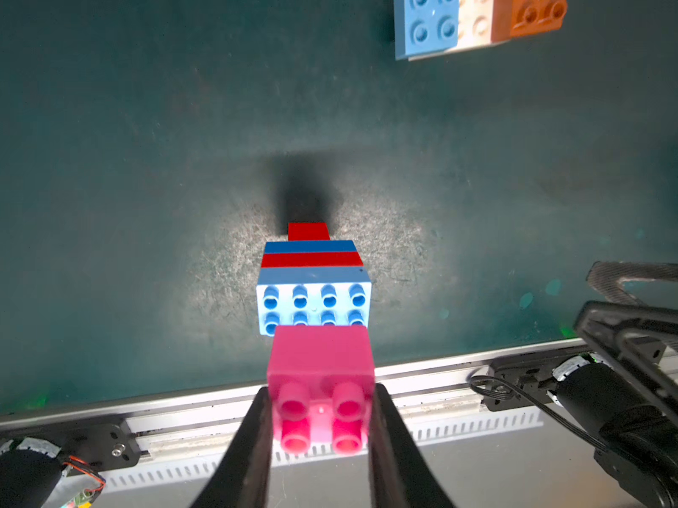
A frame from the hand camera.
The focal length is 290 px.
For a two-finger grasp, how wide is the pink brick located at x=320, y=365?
0.032 meters
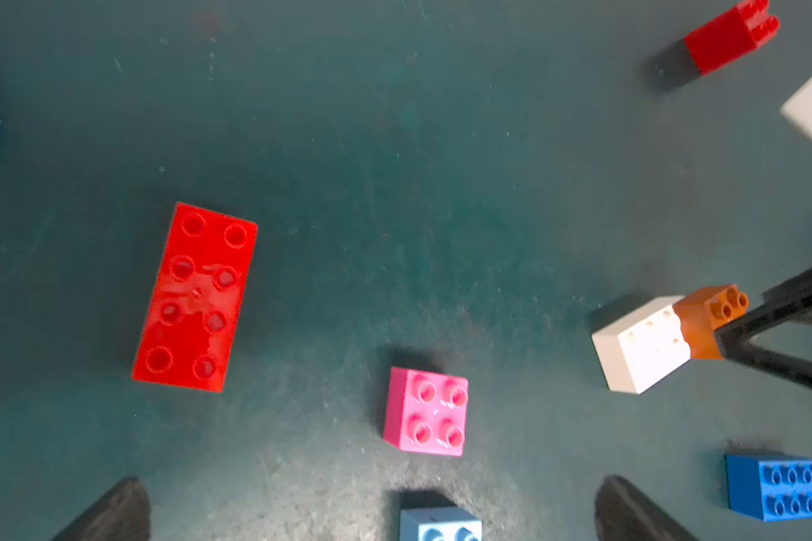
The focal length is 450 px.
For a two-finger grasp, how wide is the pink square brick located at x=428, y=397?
0.034 meters
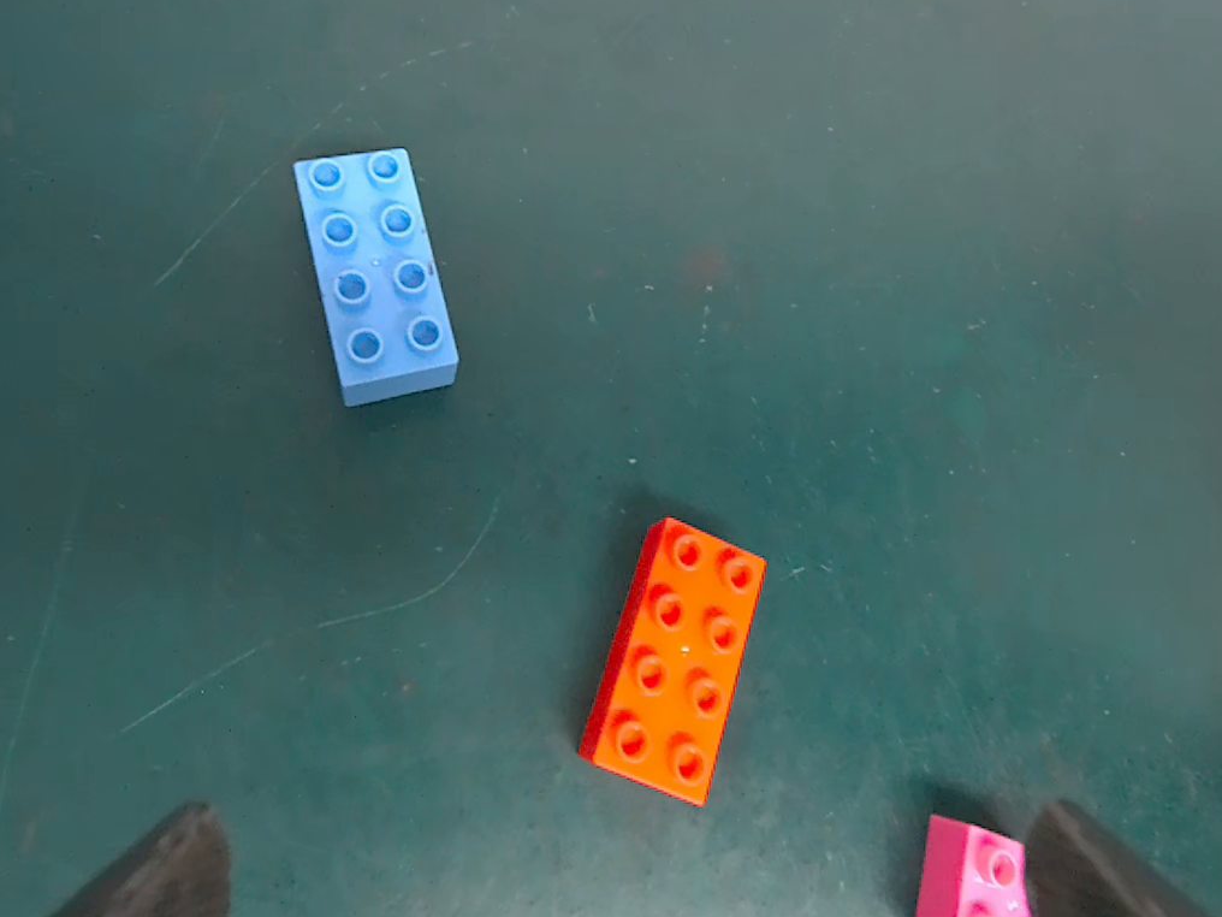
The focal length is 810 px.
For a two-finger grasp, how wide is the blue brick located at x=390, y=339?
0.030 meters
